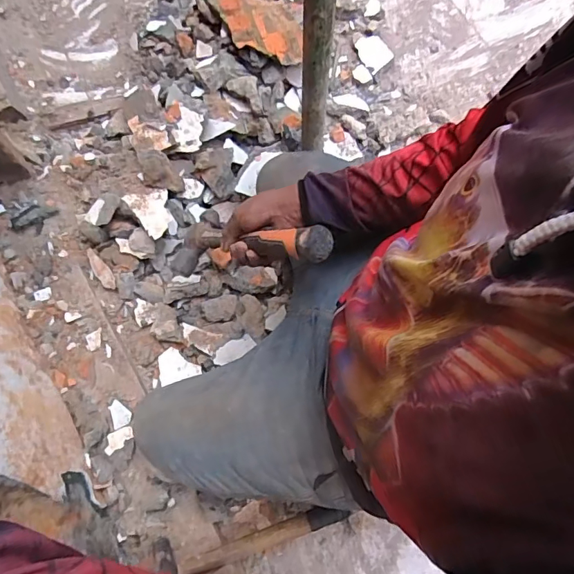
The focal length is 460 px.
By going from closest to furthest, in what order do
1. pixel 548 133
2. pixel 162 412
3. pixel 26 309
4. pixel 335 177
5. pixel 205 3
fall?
pixel 548 133 < pixel 335 177 < pixel 162 412 < pixel 26 309 < pixel 205 3

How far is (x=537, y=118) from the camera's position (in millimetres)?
247

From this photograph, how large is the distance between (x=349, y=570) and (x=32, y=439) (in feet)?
1.732

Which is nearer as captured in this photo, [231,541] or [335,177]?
[335,177]

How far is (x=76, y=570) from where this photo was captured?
0.892 feet

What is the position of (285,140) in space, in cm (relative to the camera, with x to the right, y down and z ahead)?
(-0.3, -27.3, 87.8)

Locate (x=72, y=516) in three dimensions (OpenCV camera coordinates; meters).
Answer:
(-0.299, 0.320, 0.628)

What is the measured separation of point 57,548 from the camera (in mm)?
296

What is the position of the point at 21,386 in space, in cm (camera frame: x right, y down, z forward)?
(-38.2, 14.3, 65.7)

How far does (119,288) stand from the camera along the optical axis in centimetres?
81.4

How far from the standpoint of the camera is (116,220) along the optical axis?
32.56 inches

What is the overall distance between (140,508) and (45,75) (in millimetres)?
880

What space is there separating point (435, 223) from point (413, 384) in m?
0.105

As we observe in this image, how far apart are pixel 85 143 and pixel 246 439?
2.184ft

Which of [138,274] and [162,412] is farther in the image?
[138,274]

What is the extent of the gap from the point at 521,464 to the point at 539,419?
1.9 cm

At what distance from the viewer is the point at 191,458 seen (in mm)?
588

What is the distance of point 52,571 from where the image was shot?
0.265 metres

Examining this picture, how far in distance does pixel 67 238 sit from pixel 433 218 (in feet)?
2.381

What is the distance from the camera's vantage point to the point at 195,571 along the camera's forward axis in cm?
65.1

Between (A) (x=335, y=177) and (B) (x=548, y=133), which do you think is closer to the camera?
(B) (x=548, y=133)

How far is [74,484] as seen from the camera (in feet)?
2.168

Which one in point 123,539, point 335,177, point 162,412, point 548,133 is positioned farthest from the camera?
point 123,539
